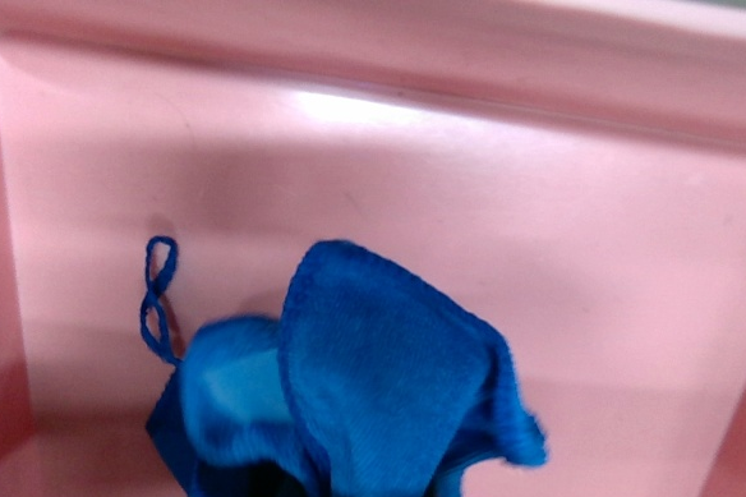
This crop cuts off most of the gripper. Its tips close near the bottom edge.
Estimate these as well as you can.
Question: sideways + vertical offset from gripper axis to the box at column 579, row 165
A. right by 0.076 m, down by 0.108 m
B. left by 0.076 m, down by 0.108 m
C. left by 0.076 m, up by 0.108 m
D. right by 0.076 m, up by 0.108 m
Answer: D

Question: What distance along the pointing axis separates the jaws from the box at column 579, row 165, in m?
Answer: 0.022 m.

